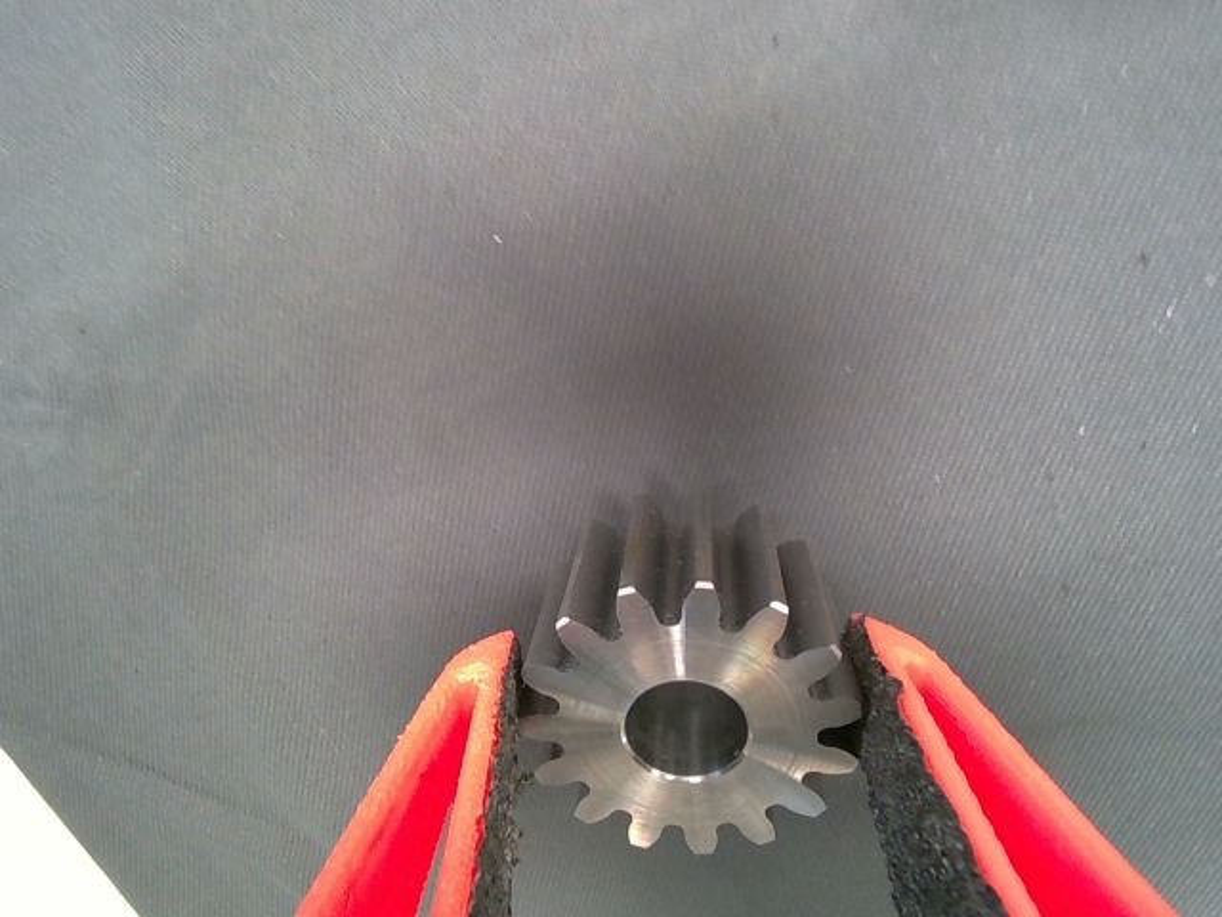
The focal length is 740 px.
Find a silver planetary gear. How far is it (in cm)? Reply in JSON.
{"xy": [684, 663], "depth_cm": 8.3}
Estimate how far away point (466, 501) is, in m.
0.128
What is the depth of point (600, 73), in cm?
10.1
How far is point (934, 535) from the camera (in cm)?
12.0
